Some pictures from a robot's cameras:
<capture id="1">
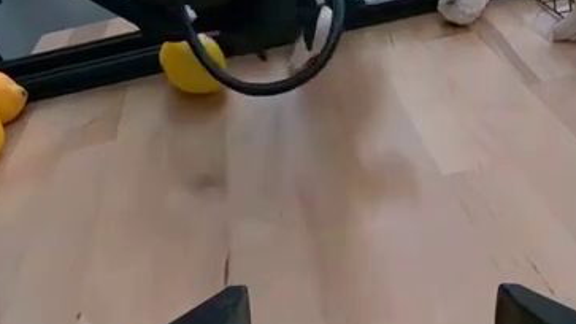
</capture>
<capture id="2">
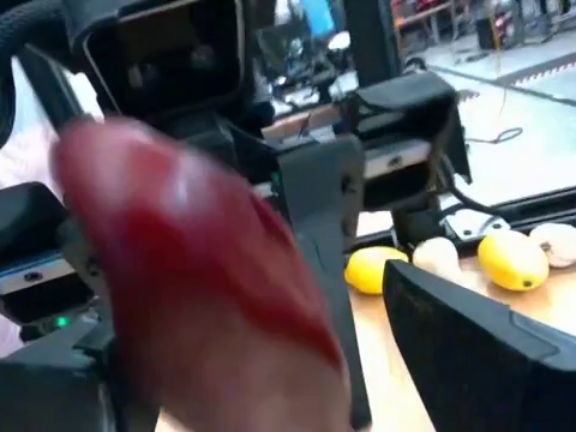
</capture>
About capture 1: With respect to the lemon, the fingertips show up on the right side of the frame.
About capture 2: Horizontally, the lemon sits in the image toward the right.
